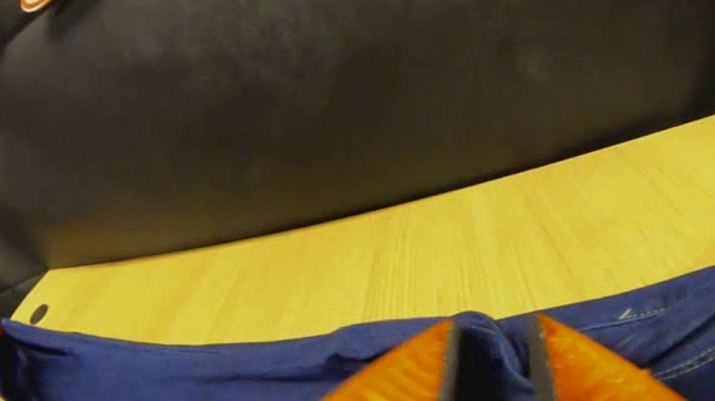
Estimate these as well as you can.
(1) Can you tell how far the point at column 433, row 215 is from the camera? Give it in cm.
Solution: Depth: 32 centimetres.
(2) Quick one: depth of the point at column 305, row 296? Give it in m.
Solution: About 0.28 metres.
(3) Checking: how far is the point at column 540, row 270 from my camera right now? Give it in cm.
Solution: Its depth is about 22 centimetres.
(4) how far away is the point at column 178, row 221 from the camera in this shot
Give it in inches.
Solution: Approximately 17 inches.
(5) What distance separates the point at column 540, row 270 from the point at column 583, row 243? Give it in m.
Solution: 0.04 metres or so.
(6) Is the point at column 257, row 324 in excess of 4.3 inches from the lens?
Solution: yes
